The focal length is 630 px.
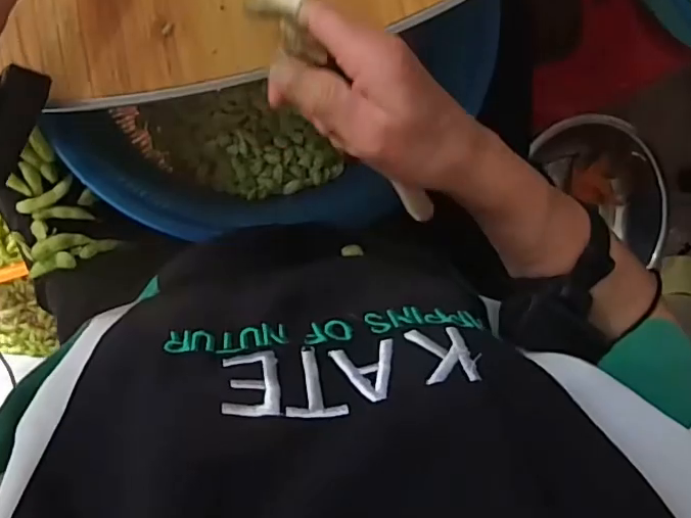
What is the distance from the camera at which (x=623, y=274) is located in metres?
0.38

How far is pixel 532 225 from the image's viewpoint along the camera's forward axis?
33.9cm

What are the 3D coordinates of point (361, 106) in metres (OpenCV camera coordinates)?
(0.009, -0.072, 0.294)

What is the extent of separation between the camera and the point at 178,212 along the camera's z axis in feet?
1.63

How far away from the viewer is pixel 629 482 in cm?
22.3

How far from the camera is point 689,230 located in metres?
1.31

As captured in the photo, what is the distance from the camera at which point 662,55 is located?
2.688 ft

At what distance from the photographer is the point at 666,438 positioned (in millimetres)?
251

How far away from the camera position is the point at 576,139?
1.20 meters

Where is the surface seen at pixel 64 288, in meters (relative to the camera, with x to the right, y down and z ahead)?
(-0.241, 0.032, 0.510)

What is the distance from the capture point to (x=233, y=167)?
22.85 inches

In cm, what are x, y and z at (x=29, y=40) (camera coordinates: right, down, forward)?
(-19.4, -13.3, 33.7)
